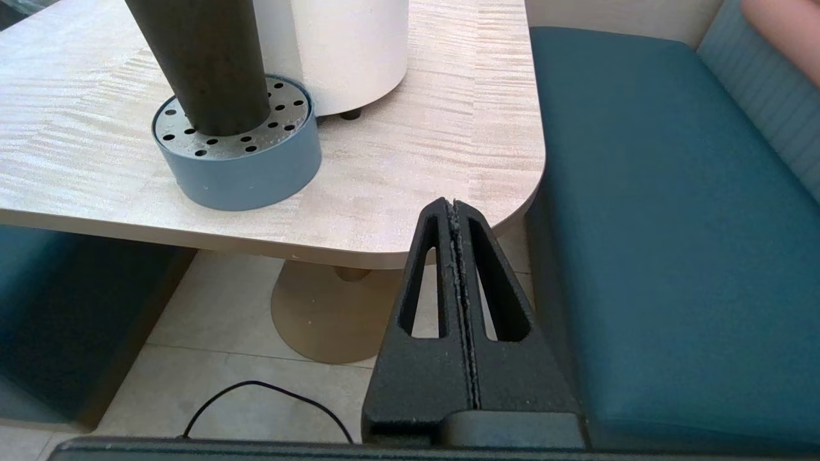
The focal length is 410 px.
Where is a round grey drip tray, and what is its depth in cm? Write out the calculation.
Position in the image: (240, 171)
Edge pixels: (168, 163), (316, 129)
Size in pixels = √((316 − 168)² + (163 − 129)²) = 152 px
Physical size ≈ 11.1 cm
Distance from the camera = focal length × physical size / size in pixels = 410 × 11.1 / 152 = 29.9 cm
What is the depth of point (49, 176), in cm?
34.2
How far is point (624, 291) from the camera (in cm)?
64.9
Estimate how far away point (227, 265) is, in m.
1.202
